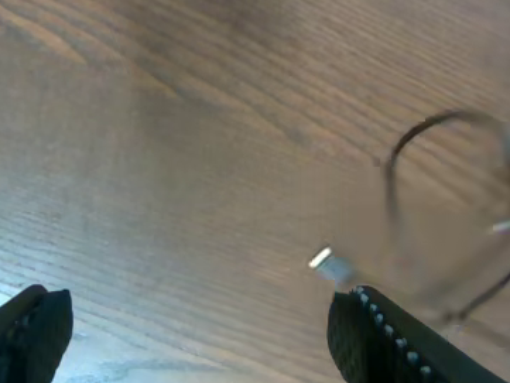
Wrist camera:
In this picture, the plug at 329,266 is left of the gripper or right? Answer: right
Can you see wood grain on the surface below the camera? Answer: Yes, it's clearly visible.
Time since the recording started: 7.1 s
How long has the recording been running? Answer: 7.1 s
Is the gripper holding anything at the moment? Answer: The gripper doesn't appear to be holding anything, as the space between its fingers is empty.
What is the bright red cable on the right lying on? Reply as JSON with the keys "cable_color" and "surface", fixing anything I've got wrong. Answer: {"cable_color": "black, not bright red", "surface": "brown wood-grain surface"}
